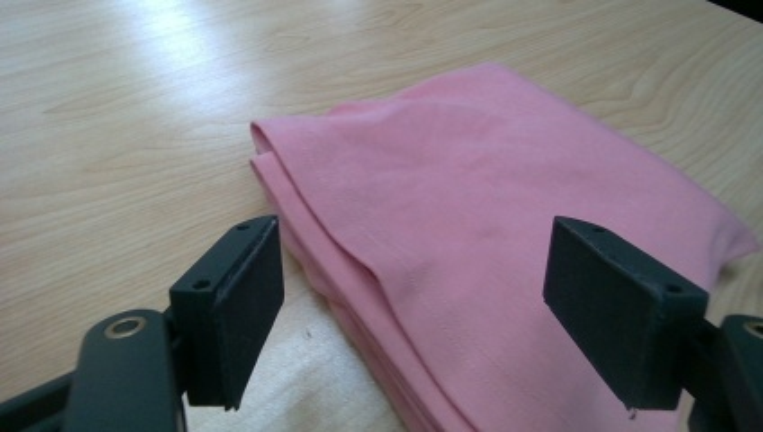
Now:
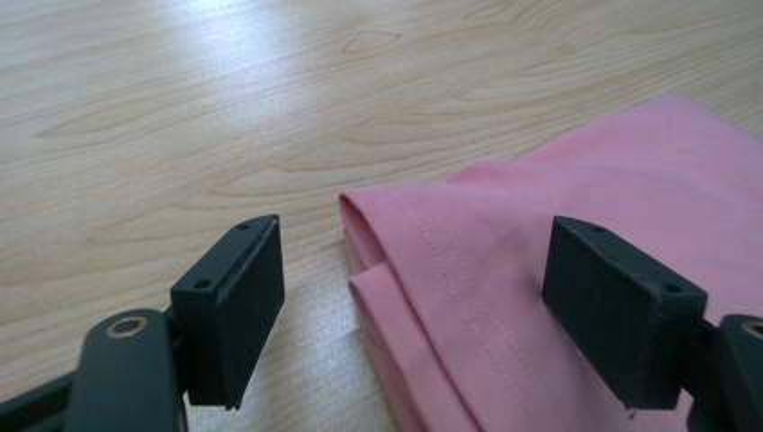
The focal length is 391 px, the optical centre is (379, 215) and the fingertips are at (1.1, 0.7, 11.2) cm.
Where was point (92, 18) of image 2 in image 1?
[78, 38]
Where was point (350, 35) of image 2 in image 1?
[271, 40]
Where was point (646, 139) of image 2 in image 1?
[464, 88]
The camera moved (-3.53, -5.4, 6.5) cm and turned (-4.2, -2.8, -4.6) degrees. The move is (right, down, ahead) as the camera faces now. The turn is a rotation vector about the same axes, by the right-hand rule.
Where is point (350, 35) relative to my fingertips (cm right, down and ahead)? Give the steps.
Match in image 1: (271, 40)
Lens distortion: small
With the camera's turn undone = (271, 40) rotated by (4.2, 2.8, 4.6) degrees = (304, -1)
Disparity in x = 304 - 350 = -46 px
Pixels from centre = 304 - 379 = -75 px
Depth = (focal length · move right - pixels from centre · move ahead) / disparity = (391 · (-3.53) - (-75) · 6.5) / (-46) = (-1380.23 - (-487.5)) / (-46) = -892.73 / (-46) = 19.4 cm
Right of the camera = (x - centre x) · depth / focal length = (350 - 379) · 19.4 / 391 = -1.4 cm
Down from the camera = (y - centre y) · depth / focal length = (35 - 215) · 19.4 / 391 = -8.9 cm
From the fingertips = (right, down, depth) - fingertips = (-1.4, -8.9, 19.4) - (1.1, 0.7, 11.2) = (-2.5, -9.6, 8.2) cm
Between the fingers? no
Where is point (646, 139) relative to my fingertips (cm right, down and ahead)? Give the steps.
Match in image 1: (464, 88)
Lens distortion: small
With the camera's turn undone = (464, 88) rotated by (4.2, 2.8, 4.6) degrees = (498, 62)
Disparity in x = 498 - 646 = -148 px
Pixels from centre = 498 - 379 = 119 px
Depth = (focal length · move right - pixels from centre · move ahead) / disparity = (391 · (-3.53) - 119 · 6.5) / (-148) = (-1380.23 - 773.5) / (-148) = -2153.73 / (-148) = 14.6 cm
Right of the camera = (x - centre x) · depth / focal length = (646 - 379) · 14.6 / 391 = 10.0 cm
Down from the camera = (y - centre y) · depth / focal length = (139 - 215) · 14.6 / 391 = -2.8 cm
From the fingertips = (right, down, depth) - fingertips = (10.0, -2.8, 14.6) - (1.1, 0.7, 11.2) = (8.9, -3.5, 3.4) cm
Between the fingers? no
